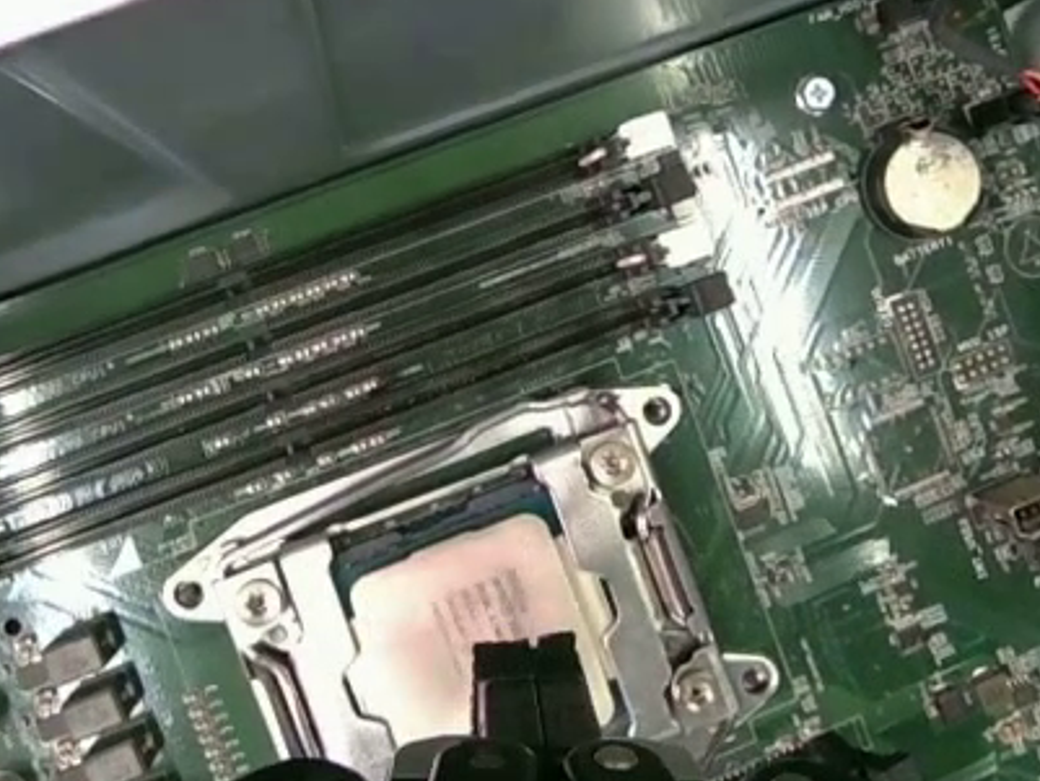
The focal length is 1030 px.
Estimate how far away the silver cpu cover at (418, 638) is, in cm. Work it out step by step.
Real size ≈ 8.2 cm
Edges: (257, 689), (680, 557)
Apparent size = √((680 − 257)² + (689 − 557)²) = 443 px
Distance from the camera = focal length × real size ÷ apparent size = 1030 × 8.2 ÷ 443 = 19.1 cm
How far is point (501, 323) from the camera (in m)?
0.194
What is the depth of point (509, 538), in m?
0.188
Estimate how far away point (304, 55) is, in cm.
10.8
